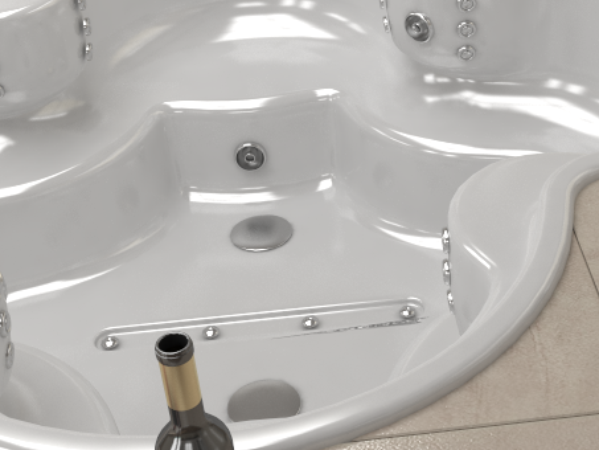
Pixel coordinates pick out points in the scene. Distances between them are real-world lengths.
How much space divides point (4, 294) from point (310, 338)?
753mm

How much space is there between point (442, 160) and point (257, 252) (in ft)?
1.58

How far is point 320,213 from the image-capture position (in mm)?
2837

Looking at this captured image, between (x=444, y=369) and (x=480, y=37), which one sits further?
(x=480, y=37)

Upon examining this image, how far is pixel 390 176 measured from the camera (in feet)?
8.85

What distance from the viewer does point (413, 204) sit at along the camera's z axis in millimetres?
2690

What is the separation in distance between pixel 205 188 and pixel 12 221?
19.8 inches

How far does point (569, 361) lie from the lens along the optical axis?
1400mm

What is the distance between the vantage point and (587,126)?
2.56 metres

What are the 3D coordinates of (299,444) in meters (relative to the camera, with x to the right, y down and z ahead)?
(0.00, 0.24, 1.32)

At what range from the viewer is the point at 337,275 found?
8.63 feet

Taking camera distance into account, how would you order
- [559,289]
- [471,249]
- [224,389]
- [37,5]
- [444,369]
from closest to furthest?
1. [444,369]
2. [559,289]
3. [471,249]
4. [224,389]
5. [37,5]

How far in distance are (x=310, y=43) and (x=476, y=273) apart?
1458 mm

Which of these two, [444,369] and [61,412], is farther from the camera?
[61,412]

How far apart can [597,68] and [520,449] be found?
144 centimetres

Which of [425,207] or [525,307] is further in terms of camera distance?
[425,207]

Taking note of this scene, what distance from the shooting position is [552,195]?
1658 millimetres

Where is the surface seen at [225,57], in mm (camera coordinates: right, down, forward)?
(-184, -424, 3012)

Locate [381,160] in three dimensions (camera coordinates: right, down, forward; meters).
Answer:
(0.19, -0.15, 2.70)

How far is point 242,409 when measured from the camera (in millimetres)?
2302

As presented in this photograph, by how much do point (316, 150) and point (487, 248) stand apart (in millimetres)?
1246

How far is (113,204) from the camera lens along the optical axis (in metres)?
2.71

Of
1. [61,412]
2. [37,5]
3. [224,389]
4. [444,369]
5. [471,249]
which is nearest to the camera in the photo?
[444,369]
